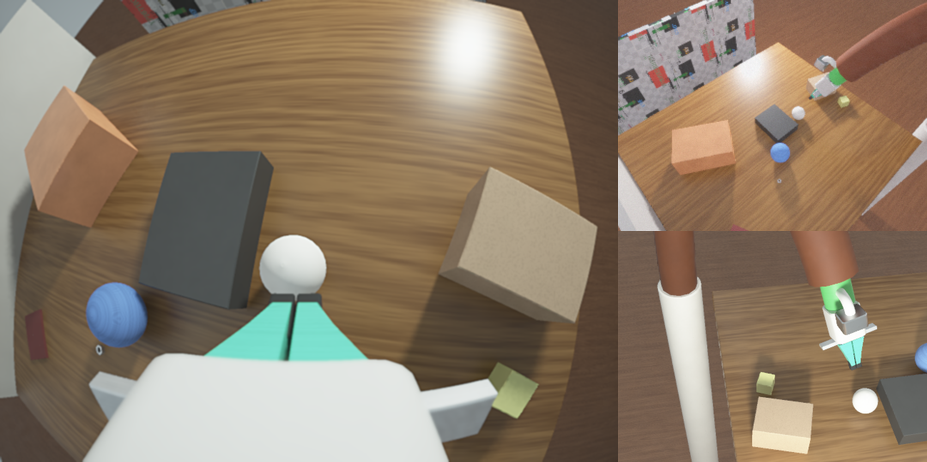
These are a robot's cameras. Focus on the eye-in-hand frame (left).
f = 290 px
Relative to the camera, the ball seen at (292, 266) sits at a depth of 16.4 centimeters.
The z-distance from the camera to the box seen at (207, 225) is 19.6 centimeters.
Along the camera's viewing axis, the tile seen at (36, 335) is 26.3 centimeters out.
